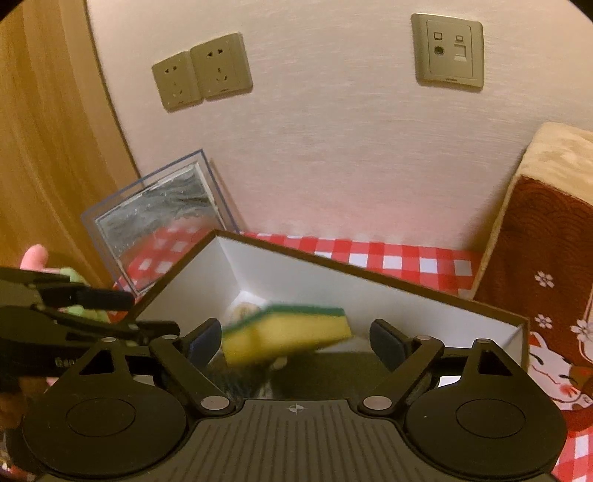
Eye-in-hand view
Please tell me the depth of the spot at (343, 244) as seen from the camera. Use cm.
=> Approximately 44.3 centimetres
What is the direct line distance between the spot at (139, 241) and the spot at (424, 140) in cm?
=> Approximately 42.6 centimetres
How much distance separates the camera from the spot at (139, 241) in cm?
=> Approximately 37.5 centimetres
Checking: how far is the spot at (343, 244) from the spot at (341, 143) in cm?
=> Approximately 16.5 centimetres
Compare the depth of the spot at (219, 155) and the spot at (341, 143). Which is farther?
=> The spot at (219, 155)
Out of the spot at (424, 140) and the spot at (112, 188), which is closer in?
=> The spot at (424, 140)
